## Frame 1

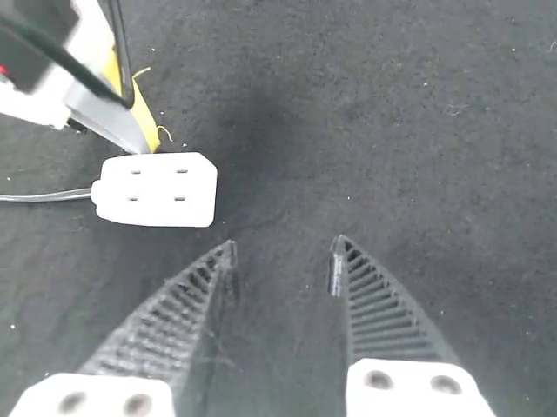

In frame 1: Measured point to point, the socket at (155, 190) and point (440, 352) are 12.0 centimetres apart.
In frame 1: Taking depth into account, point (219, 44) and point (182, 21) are 2.7 centimetres apart.
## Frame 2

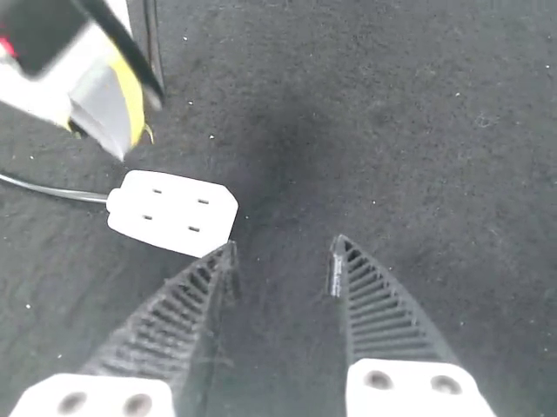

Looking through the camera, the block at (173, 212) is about 16.7 centimetres away.
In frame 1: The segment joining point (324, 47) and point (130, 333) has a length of 16.9 centimetres.
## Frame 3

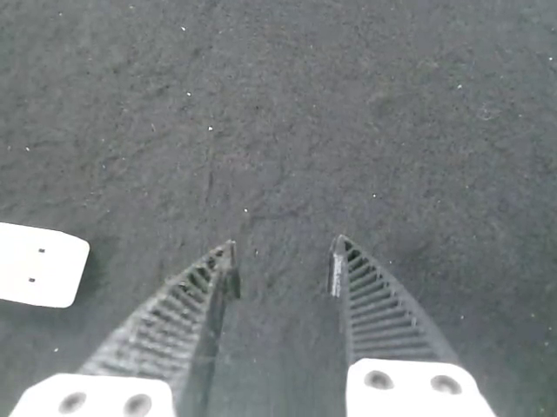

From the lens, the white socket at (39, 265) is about 15.5 centimetres away.
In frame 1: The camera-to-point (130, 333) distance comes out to 9.0 centimetres.
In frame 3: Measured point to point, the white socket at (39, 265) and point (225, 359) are 8.2 centimetres apart.
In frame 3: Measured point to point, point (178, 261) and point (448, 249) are 11.6 centimetres apart.
